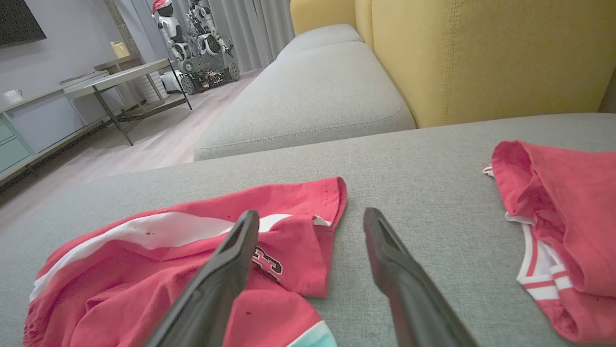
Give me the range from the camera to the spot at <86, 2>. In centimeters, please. 274.5 cm
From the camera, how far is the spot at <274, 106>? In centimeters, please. 69.6 cm
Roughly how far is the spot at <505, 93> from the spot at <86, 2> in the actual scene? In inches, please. 153.1 in
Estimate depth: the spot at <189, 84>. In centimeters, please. 316.5 cm
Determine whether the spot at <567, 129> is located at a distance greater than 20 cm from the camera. yep
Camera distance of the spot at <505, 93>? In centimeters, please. 45.5 cm
